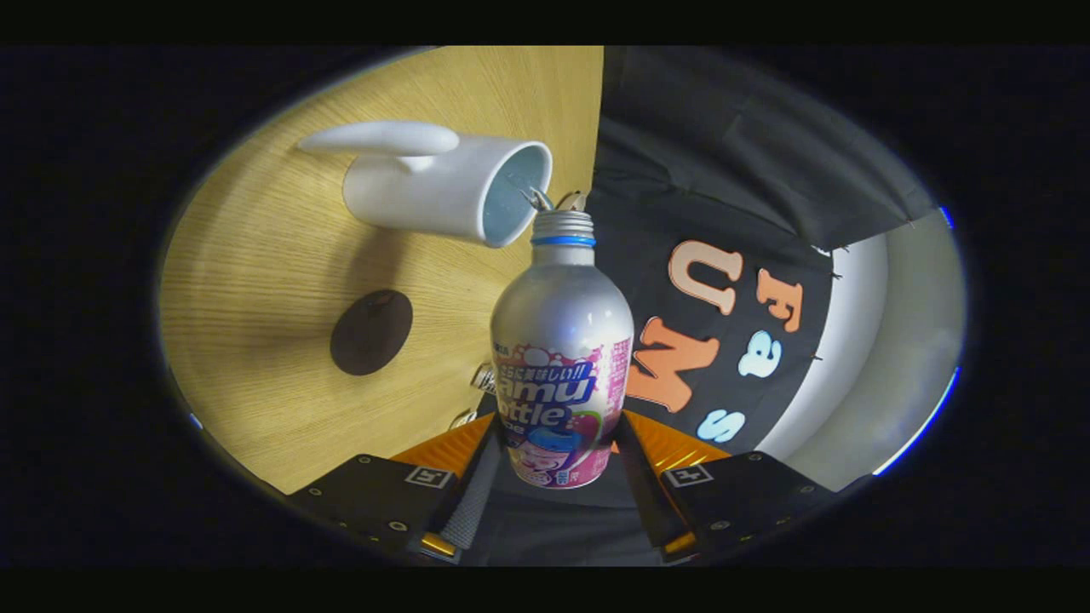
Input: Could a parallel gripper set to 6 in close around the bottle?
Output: yep
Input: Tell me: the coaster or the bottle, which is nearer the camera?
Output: bottle
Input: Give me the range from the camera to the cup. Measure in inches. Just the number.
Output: 4.2
